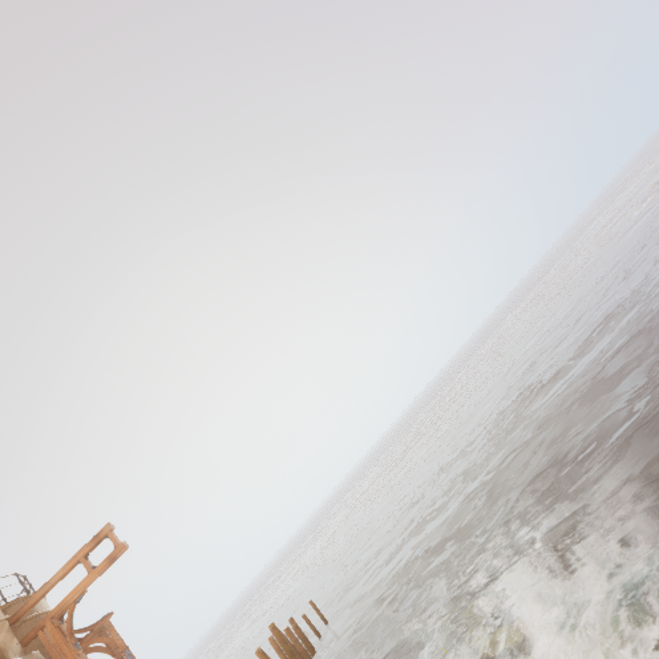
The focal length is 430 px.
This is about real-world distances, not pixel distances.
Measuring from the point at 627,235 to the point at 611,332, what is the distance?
2721cm

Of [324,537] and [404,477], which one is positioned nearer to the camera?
[404,477]

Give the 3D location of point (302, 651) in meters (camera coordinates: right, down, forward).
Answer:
(-1.16, 13.17, 17.48)

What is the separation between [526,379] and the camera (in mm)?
29401

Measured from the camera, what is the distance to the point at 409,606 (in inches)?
607

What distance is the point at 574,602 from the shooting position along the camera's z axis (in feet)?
25.3

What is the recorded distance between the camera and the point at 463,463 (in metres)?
26.2

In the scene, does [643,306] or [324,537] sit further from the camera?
[324,537]

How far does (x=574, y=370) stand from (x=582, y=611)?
622 inches

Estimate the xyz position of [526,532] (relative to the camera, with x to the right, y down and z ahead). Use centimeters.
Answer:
(549, 568, 1223)

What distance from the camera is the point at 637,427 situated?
11.5 metres

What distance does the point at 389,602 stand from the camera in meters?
17.7

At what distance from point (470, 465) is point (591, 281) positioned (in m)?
24.3

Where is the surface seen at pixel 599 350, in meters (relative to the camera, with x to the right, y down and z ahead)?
(12.24, 0.95, 19.94)

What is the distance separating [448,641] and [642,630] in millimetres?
6830

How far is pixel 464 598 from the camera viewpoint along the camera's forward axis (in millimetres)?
12324

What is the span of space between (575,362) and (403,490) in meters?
21.7

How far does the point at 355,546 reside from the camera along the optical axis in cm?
3727

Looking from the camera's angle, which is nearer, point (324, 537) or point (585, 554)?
point (585, 554)

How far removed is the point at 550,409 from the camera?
1928 centimetres

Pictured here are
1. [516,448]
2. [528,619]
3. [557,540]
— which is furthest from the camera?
[516,448]

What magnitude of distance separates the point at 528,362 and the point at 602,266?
13.7 m

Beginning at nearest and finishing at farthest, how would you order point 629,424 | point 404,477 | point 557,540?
point 557,540 → point 629,424 → point 404,477
